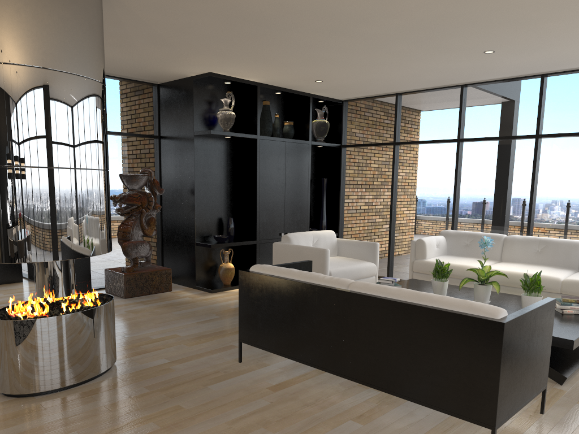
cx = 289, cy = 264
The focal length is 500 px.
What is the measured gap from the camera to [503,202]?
635 centimetres

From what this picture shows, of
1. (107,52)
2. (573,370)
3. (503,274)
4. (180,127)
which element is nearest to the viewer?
(573,370)

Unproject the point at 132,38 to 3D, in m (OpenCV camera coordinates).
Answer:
(-1.47, -2.12, 4.69)

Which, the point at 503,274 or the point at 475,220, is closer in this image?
the point at 503,274

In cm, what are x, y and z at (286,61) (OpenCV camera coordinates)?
(-3, -222, 547)

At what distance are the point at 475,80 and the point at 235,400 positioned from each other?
16.8 ft

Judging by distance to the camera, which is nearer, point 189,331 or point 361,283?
point 361,283

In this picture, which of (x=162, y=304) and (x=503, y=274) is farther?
(x=162, y=304)

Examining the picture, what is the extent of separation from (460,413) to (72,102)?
299 centimetres

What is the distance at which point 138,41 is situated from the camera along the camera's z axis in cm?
478

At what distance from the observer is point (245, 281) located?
3.82 m

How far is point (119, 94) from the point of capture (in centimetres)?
650

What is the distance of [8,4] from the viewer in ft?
9.45

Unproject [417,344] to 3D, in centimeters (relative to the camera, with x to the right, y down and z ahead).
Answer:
(72, 45, 283)

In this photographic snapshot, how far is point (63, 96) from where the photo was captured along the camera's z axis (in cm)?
314

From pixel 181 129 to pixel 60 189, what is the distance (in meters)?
3.61

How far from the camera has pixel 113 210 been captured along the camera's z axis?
663 centimetres

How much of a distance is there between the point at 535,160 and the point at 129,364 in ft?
16.8

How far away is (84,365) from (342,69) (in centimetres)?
427

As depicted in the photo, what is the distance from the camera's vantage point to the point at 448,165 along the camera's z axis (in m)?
6.81

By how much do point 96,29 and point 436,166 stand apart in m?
4.90

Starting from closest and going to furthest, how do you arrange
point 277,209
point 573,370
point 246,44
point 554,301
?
point 554,301 < point 573,370 < point 246,44 < point 277,209

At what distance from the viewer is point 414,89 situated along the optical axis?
6.99 metres
